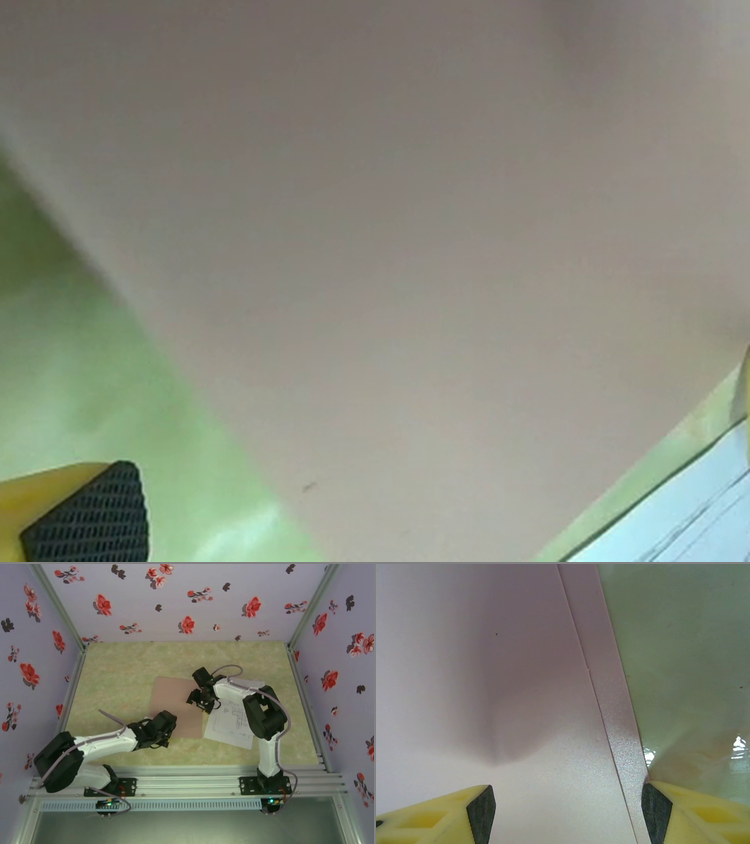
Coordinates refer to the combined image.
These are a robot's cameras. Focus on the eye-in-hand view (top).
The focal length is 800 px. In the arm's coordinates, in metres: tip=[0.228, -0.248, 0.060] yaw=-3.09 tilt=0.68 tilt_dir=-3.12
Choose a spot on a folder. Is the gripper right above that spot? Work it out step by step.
Folder: at (461, 128)
Where the gripper would land: (270, 284)
Offset right in the picture ≈ 0.038 m
Offset up in the picture ≈ 0.016 m
Picture right, in the arm's axes = (cos(yaw), sin(yaw)) = (cos(-3.09), sin(-3.09)) = (-0.999, -0.052)
Picture up, in the arm's axes = (-sin(yaw), cos(yaw)) = (0.052, -0.999)
Move = offset right * picture right + offset up * picture up = 0.038 * (-0.999, -0.052) + 0.016 * (0.052, -0.999) = (-0.037, -0.018) m
Target = tip + move = (0.228, -0.248) + (-0.037, -0.018) = (0.191, -0.266) m
Distance to move = sqrt((-0.037)^2 + (-0.018)^2) = 0.041 m
Lined up (within 0.02 m)? 0.041 >= 0.02, so no
